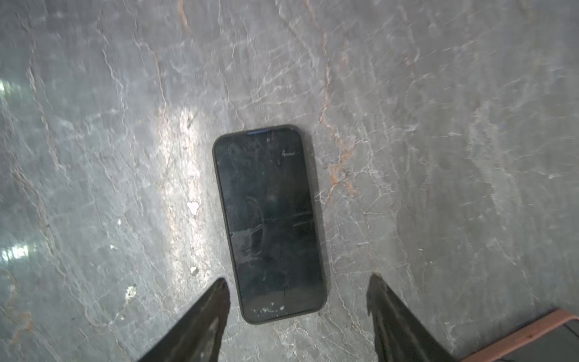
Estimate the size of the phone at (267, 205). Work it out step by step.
Real span ≈ 15.2 cm
Edge pixels: (255, 129), (286, 317)
Span in the image = √((286 − 255)² + (317 − 129)²) = 191 px
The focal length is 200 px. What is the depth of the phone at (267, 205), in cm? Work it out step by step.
Depth = focal length × real span ÷ span in the image = 200 × 15.2 ÷ 191 = 15.9 cm
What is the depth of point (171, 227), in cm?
17.1
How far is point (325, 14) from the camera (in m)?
0.174
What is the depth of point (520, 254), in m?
0.199
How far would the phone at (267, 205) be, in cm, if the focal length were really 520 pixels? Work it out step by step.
Depth = focal length × real span ÷ span in the image = 520 × 15.2 ÷ 191 = 41.4 cm
